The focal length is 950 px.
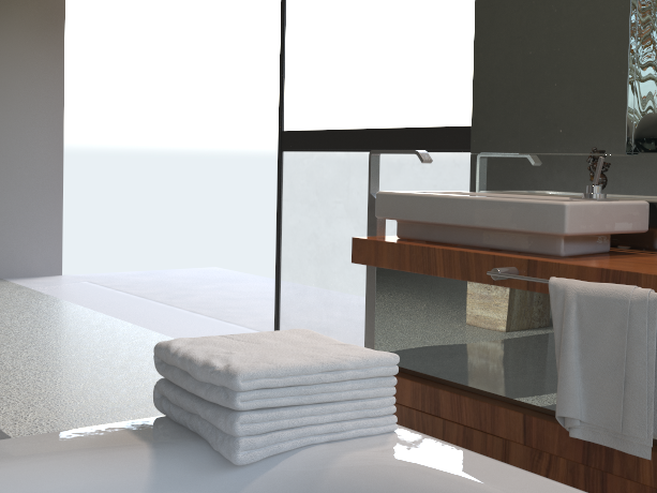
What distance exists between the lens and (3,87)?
709 centimetres

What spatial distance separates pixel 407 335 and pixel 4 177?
5108 millimetres

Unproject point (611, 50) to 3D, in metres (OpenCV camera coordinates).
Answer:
(0.82, -0.57, 2.77)

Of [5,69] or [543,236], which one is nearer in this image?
[543,236]

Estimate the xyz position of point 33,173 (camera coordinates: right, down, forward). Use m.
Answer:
(-2.30, -0.57, 7.30)

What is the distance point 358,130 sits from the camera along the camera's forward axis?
3852 mm

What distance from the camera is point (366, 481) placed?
140 centimetres

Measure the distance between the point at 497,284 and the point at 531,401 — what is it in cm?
32

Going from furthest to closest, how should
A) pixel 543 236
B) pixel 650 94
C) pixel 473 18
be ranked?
pixel 473 18 → pixel 650 94 → pixel 543 236

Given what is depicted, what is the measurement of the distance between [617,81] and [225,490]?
6.09 ft

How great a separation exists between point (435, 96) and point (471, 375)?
3457 mm

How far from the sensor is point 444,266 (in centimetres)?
271

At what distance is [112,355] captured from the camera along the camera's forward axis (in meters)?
4.54

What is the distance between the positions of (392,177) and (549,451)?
3786 mm

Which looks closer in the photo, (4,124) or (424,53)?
(424,53)

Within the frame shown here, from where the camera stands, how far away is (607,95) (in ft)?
9.16

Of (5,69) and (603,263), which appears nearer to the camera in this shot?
(603,263)

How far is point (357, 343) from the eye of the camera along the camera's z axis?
9.13 metres

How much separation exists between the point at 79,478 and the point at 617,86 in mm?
1995

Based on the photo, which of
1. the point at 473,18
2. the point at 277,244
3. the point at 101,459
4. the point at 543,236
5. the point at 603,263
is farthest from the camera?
the point at 473,18

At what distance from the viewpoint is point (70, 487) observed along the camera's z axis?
1.35m

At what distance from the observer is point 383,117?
20.4ft

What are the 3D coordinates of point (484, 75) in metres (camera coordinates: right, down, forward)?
(0.52, -0.57, 3.19)
